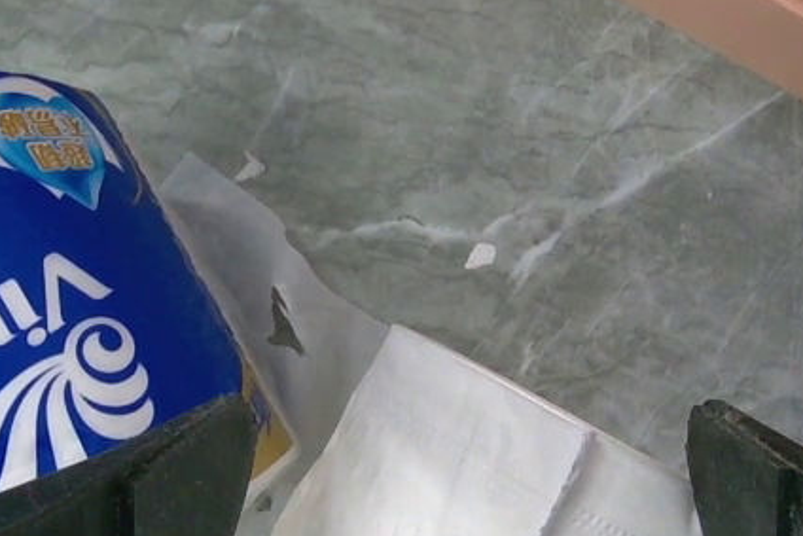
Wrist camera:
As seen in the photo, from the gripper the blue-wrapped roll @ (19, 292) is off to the left.
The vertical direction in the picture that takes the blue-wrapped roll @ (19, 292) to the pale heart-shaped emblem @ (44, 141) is up.
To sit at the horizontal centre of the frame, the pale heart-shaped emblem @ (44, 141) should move right.
